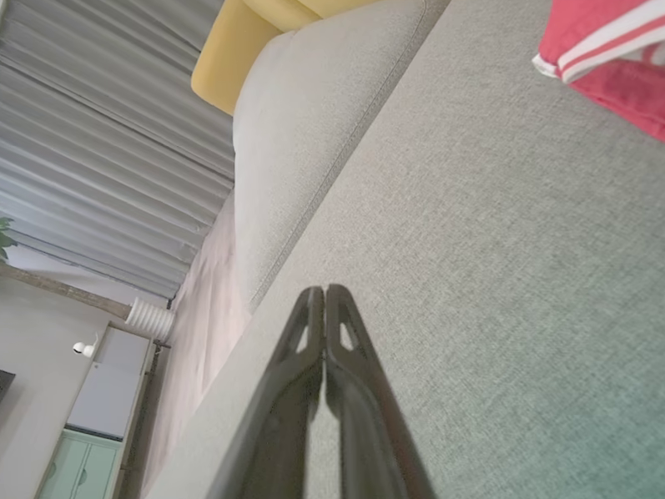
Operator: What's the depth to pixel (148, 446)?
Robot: The camera is 232.4 centimeters from pixel (148, 446).
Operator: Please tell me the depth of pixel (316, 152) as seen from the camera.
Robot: That's 61.0 centimeters.
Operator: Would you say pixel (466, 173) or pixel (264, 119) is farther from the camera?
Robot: Pixel (264, 119) sits farther back.
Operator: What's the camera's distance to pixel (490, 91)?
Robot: About 24.1 centimeters from the camera.
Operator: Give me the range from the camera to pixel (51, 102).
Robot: 314.3 centimeters, roughly.
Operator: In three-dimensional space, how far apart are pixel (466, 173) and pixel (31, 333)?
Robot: My estimate is 348.7 centimeters.
